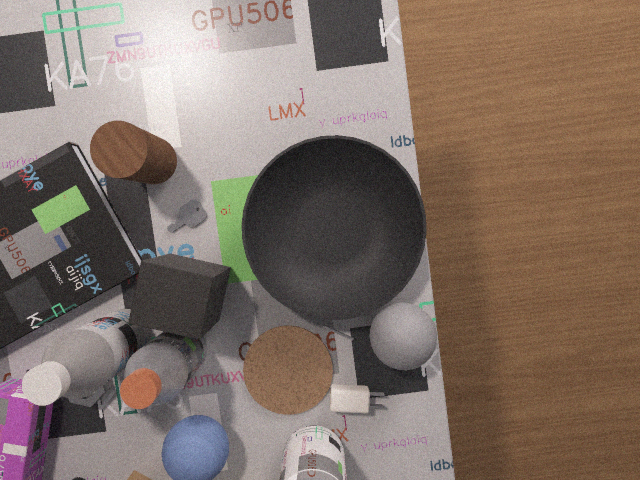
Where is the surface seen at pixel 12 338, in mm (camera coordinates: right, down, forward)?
(-320, 103, 504)

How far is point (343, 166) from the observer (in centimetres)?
49.8

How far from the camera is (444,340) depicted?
3.862 feet

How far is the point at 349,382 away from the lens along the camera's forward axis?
523mm

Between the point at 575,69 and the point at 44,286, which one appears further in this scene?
the point at 575,69

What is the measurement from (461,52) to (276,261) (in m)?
0.878

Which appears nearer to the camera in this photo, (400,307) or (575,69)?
(400,307)

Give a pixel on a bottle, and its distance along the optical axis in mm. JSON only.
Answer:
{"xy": [85, 359], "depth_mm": 396}

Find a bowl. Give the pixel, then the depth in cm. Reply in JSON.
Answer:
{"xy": [334, 227], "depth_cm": 51.1}

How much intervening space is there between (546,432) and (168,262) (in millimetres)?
1108

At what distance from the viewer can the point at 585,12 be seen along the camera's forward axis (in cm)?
113.6

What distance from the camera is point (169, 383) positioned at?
420 mm

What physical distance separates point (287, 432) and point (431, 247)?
2.405ft

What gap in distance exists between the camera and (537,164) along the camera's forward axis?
3.788 ft

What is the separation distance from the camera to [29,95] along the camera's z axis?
0.509 meters

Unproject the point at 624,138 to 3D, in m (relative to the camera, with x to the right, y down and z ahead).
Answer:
(0.725, -0.242, 1.151)

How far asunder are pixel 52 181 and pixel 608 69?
1204mm

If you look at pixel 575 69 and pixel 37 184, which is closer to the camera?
pixel 37 184

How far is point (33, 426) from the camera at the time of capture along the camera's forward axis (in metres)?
0.492
